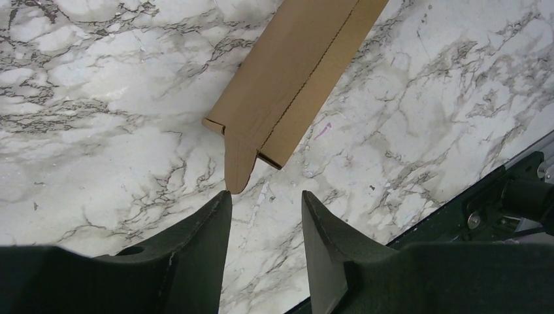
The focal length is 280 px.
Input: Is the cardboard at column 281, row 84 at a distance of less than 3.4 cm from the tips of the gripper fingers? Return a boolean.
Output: false
